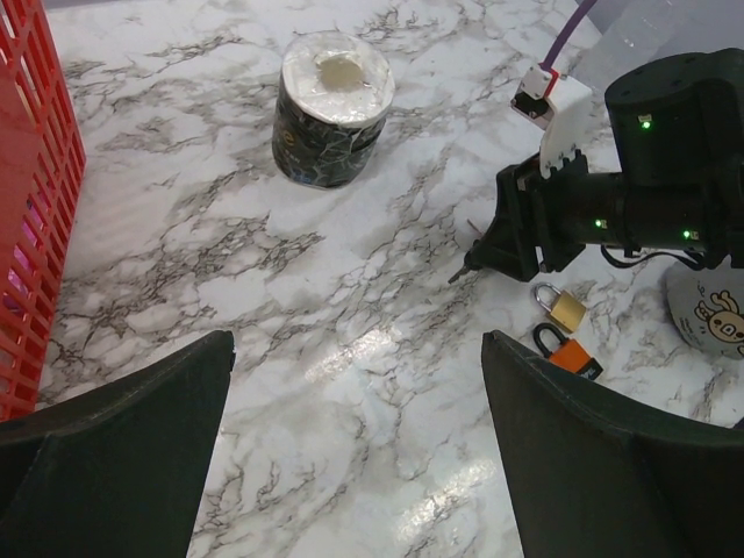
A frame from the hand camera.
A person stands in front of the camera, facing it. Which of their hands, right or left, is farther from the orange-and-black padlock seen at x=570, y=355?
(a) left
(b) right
b
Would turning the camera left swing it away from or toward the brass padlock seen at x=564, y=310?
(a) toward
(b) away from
b
